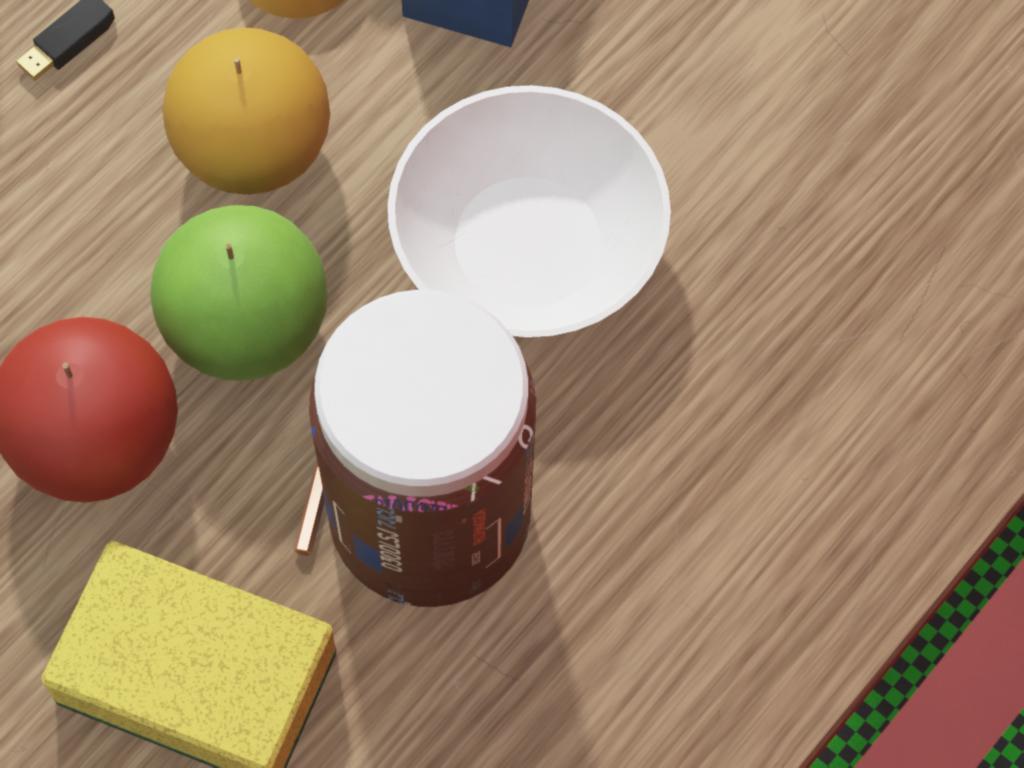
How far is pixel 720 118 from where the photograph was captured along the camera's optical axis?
3.450ft

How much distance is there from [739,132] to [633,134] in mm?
67

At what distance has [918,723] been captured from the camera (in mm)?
494

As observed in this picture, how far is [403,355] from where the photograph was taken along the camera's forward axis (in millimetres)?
847

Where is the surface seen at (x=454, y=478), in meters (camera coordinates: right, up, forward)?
(-0.021, -0.034, 0.830)

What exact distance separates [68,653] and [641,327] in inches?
11.29

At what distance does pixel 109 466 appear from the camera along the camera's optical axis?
3.038 feet

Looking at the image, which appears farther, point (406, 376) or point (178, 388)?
point (178, 388)

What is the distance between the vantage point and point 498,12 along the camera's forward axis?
3.413ft

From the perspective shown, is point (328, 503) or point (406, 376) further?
point (328, 503)

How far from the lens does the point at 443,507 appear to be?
844 mm

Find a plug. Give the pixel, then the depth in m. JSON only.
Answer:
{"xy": [67, 37], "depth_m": 1.053}

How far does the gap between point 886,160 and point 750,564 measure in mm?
207

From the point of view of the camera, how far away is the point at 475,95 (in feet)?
3.325

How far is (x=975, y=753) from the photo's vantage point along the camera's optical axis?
19.36 inches

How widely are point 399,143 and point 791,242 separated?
184mm

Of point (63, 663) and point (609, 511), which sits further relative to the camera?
point (609, 511)

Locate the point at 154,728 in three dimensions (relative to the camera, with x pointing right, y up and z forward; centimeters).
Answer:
(-14.2, -13.7, 90.3)
